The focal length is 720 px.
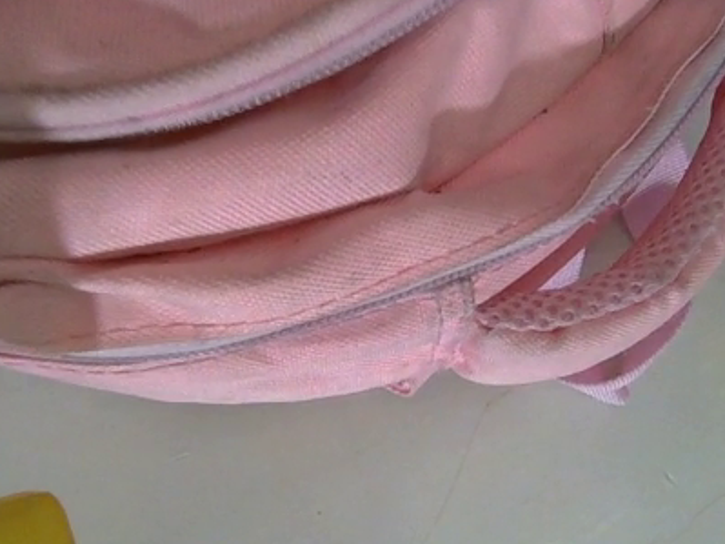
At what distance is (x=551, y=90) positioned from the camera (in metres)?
0.137

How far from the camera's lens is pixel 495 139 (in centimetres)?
13.2

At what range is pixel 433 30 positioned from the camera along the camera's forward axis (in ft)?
0.367

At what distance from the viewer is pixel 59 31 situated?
0.101 meters

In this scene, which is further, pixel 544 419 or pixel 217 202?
pixel 544 419

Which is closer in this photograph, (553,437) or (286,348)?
(286,348)

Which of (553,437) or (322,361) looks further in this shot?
(553,437)

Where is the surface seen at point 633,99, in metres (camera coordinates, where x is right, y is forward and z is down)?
(0.053, 0.136, -0.034)

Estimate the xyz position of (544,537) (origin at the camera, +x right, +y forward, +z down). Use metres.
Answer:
(0.051, 0.199, 0.075)

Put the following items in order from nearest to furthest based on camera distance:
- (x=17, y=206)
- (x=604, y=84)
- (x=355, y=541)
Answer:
1. (x=17, y=206)
2. (x=604, y=84)
3. (x=355, y=541)

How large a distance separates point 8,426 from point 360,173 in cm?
11.5

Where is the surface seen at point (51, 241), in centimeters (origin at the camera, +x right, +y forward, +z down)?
(-4.4, 10.5, -0.4)

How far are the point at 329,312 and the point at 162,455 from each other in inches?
3.38

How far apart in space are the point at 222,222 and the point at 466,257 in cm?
4.1

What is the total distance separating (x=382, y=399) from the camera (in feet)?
0.638

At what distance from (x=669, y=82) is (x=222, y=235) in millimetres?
91

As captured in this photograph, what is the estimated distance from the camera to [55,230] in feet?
0.342

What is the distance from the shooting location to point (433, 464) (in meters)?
0.195

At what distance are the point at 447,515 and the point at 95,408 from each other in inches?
3.74

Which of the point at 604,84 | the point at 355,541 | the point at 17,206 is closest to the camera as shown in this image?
the point at 17,206

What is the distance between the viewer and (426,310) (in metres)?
0.132

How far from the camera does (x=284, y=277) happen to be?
110mm

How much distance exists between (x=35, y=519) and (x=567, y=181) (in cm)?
9.8
